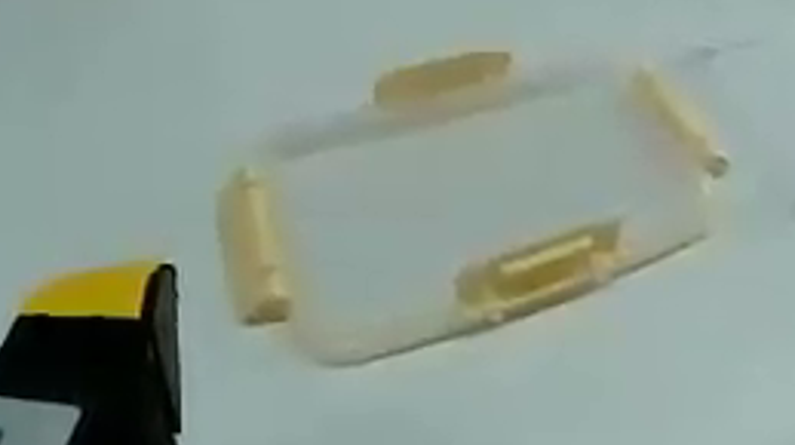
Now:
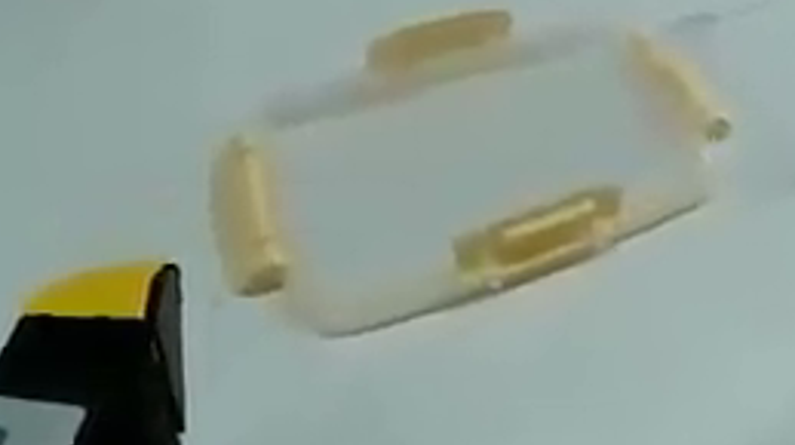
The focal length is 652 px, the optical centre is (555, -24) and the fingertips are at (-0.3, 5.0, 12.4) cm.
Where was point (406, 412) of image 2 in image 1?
[409, 440]
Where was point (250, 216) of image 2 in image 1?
[254, 247]
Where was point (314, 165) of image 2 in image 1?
[320, 197]
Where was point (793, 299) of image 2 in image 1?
[793, 330]
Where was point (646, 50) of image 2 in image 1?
[649, 86]
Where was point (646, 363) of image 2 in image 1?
[646, 393]
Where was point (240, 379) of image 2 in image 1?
[245, 404]
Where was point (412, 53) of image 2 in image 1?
[416, 91]
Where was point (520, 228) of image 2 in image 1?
[518, 263]
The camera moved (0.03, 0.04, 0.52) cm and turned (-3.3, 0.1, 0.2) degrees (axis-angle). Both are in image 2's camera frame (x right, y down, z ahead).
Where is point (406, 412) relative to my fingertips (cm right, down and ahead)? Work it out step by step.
In image 1: (409, 440)
Lens distortion: too large to triangulate
Depth by eye: about 16.6 cm
Right of the camera: about -4.6 cm
Down from the camera: about 13.6 cm
From the fingertips = (right, down, depth) - fingertips = (-4.6, 13.6, 16.6) - (-0.3, 5.0, 12.4) = (-4.3, 8.6, 4.2) cm
Between the fingers? no
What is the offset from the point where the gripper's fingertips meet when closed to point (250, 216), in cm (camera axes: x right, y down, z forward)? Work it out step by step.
In image 1: (254, 247)
Lens distortion: too large to triangulate
Depth by eye: about 20.8 cm
Right of the camera: about -11.2 cm
Down from the camera: about 8.8 cm
From the fingertips = (right, down, depth) - fingertips = (-11.2, 8.8, 20.8) - (-0.3, 5.0, 12.4) = (-10.9, 3.8, 8.4) cm
Between the fingers? no
